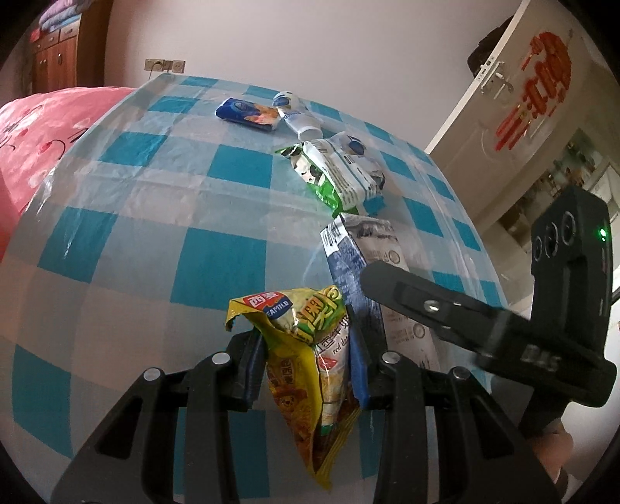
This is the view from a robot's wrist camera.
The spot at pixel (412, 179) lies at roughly 33.4 cm from the camera.
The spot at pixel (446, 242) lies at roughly 26.9 cm from the camera.
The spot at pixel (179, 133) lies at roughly 19.7 cm from the camera.
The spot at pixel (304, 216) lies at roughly 19.3 cm from the camera.
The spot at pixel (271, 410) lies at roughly 10.5 cm from the camera.
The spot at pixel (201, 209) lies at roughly 15.9 cm from the camera.
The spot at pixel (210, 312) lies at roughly 12.3 cm from the camera.
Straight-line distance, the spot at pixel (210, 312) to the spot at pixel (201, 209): 7.8 cm.
